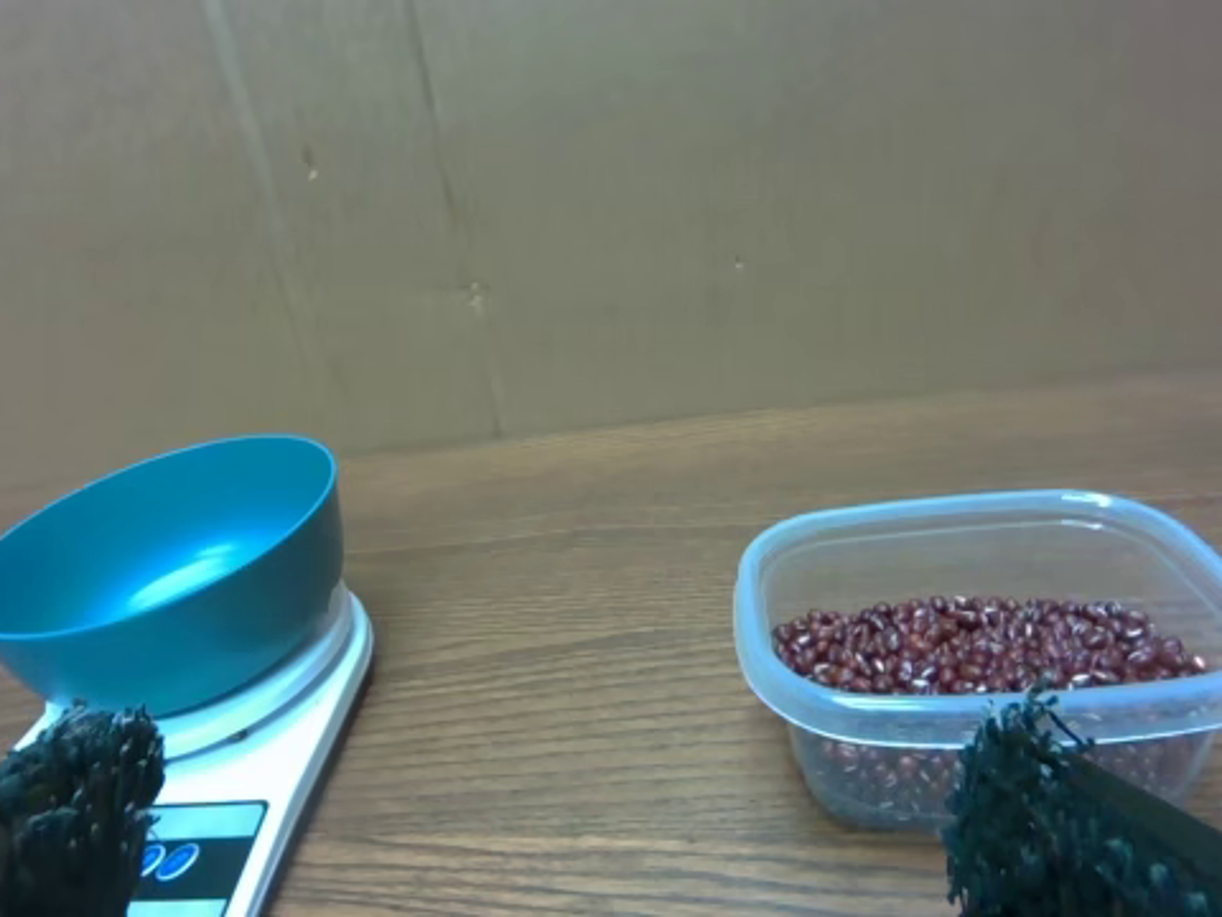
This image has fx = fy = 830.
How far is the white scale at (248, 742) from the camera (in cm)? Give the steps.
Real span: about 7.0 cm
Edges: (166, 718), (317, 787)
Span in pixels = sqrt((317 - 166)^2 + (787 - 718)^2) = 166 px
Depth = focal length * real span / span in pixels = 830 * 7.0 / 166 = 35.0 cm
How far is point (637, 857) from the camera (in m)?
0.29
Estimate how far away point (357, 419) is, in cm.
66.8
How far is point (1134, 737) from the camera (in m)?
0.23
